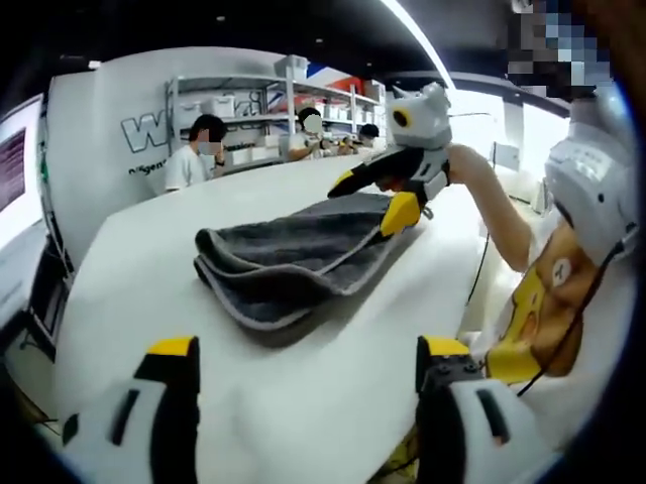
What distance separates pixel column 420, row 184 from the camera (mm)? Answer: 201 mm
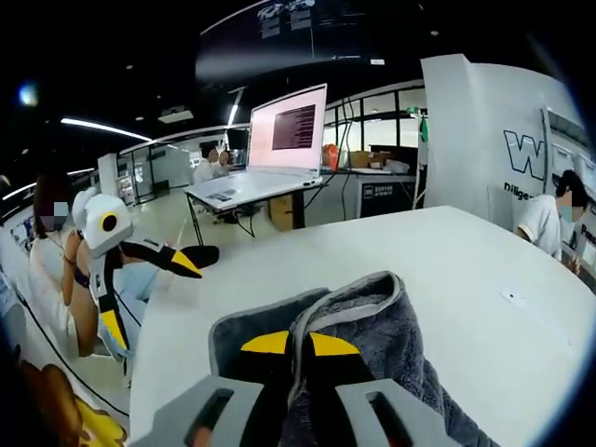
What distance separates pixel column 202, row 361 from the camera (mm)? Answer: 173 mm
